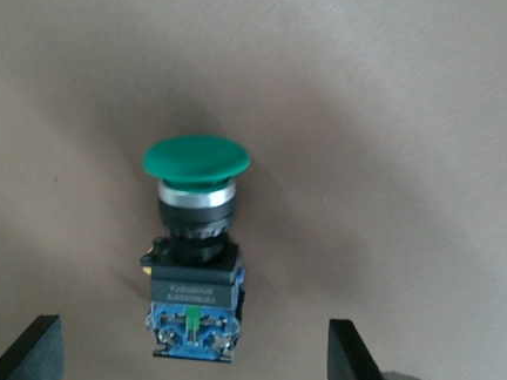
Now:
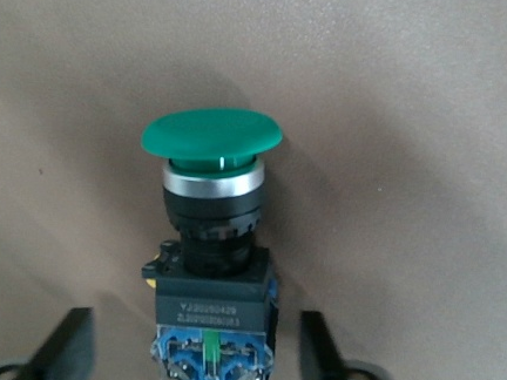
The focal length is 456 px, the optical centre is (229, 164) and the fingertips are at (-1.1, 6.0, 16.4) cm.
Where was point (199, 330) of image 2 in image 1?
[183, 306]
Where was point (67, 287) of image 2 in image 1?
[75, 265]
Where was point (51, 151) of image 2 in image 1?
[56, 147]
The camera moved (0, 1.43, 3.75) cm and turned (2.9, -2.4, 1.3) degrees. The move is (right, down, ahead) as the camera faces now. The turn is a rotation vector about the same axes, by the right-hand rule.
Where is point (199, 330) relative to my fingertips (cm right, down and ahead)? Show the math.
Match in image 1: (183, 306)
Lens distortion: small
Corrected for the turn = (183, 306) rotated by (-2.9, 2.4, -1.3) degrees = (205, 332)
Shift in x = 205 - 199 = 6 px, too small to triangulate
Estimated depth ≈ 13.0 cm
Right of the camera = (x - centre x) · depth / focal length = (199 - 229) · 13.0 / 456 = -0.9 cm
Down from the camera = (y - centre y) · depth / focal length = (330 - 164) · 13.0 / 456 = 4.7 cm
From the fingertips = (right, down, depth) - fingertips = (-0.9, 4.7, 13.0) - (-1.1, 6.0, 16.4) = (0.2, -1.3, -3.4) cm
Is that point where the fingertips would close? maybe
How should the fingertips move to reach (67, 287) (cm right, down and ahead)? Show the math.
Match in image 1: (75, 265)
Lens distortion: small
Corrected for the turn = (75, 265) rotated by (-2.9, 2.4, -1.3) degrees = (97, 291)
Shift in x = 97 - 67 = 30 px
Pixels from centre = 97 - 229 = -132 px
Depth = (focal length · move right - pixels from centre · move ahead) / shift = (456 · 0 - (-132) · 3.75) / 30 = (0 - (-495)) / 30 = 495 / 30 = 16.5 cm
Right of the camera = (x - centre x) · depth / focal length = (67 - 229) · 16.5 / 456 = -5.9 cm
Down from the camera = (y - centre y) · depth / focal length = (287 - 164) · 16.5 / 456 = 4.5 cm
From the fingertips = (right, down, depth) - fingertips = (-5.9, 4.5, 16.5) - (-1.1, 6.0, 16.4) = (-4.8, -1.5, 0.1) cm
Is that point where the fingertips would close? maybe
